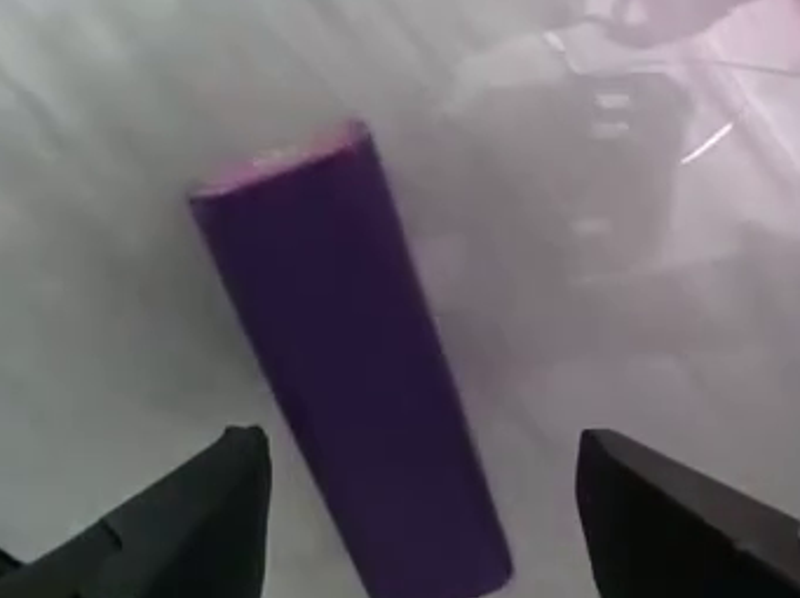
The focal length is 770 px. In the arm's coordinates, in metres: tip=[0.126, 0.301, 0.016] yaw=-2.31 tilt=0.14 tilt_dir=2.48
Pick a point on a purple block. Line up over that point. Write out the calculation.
Purple block: at (355, 374)
Spot straight below the gripper: (431, 438)
Offset right in the image ≈ -0.012 m
Offset up in the image ≈ 0.011 m
Image right, in the arm's axes = (cos(yaw), sin(yaw)) = (cos(-2.31), sin(-2.31)) = (-0.674, -0.739)
Image up, in the arm's axes = (-sin(yaw), cos(yaw)) = (0.739, -0.674)
Move = offset right × image right + offset up × image up = -0.012 × (-0.674, -0.739) + 0.011 × (0.739, -0.674) = (0.016, 0.001) m
Goal = tip + move = (0.126, 0.301) + (0.016, 0.001) = (0.142, 0.302) m
Length of the move = √(0.016² + 0.001²) = 0.016 m
Lined up before moving (within 0.02 m)? 0.016 < 0.02, so yes
